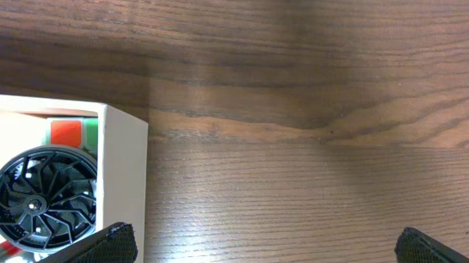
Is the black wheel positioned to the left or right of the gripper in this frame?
left
